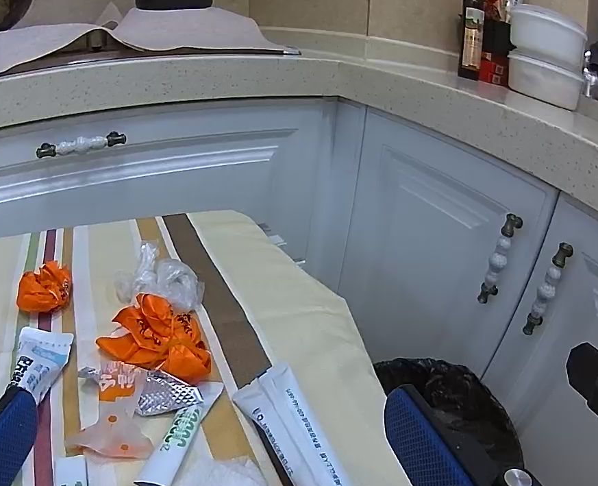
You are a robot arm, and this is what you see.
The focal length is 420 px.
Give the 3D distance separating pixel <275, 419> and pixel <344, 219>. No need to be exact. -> Approximately 55 cm.
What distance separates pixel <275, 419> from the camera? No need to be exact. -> Approximately 23 cm.
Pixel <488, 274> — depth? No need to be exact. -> Approximately 47 cm.
